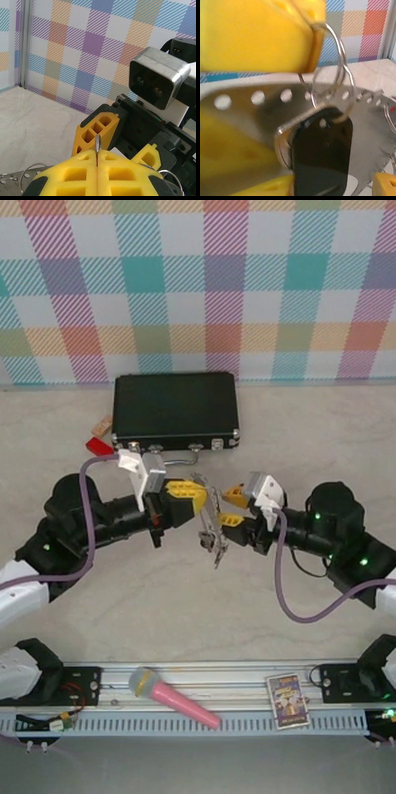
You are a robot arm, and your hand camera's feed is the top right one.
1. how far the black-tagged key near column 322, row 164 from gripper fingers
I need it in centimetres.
1cm
